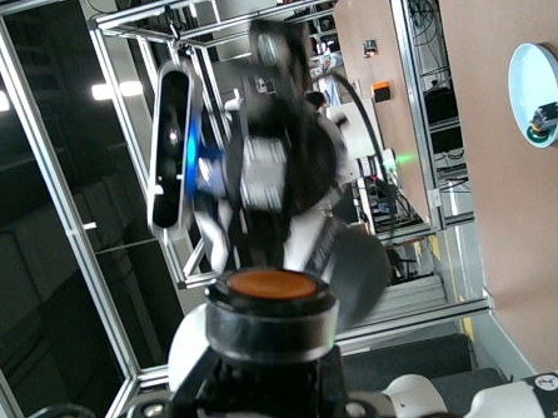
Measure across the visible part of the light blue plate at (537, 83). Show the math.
True size ≈ 17.7 cm
Edges: (533, 44), (544, 146)
Size in the image = √((544 − 533)² + (146 − 44)²) = 103 px
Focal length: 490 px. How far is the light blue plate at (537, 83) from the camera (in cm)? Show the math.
Distance from the camera = focal length × true size ÷ size in the image = 490 × 17.7 ÷ 103 = 84.2 cm
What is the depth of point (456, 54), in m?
1.277
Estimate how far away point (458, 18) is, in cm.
119.3
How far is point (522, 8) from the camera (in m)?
0.854
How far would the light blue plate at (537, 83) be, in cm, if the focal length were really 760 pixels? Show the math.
Distance from the camera = focal length × true size ÷ size in the image = 760 × 17.7 ÷ 103 = 130.6 cm
